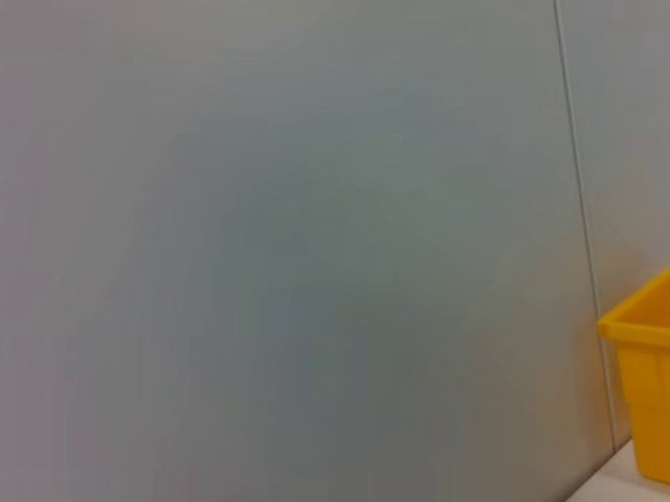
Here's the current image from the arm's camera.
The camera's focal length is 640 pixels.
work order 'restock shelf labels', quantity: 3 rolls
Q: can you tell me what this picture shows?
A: it's mostly a plain grey wall or panel, with part of a yellow plastic bin on a white surface at the lower right.
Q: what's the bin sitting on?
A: it's sitting on a white surface next to the grey wall.
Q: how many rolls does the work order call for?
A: 3 rolls
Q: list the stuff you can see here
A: grey wall with a seam, yellow bin, white surface
Q: Estimate the distance between the camera and the point at column 643, row 388.
A: 410 millimeters.
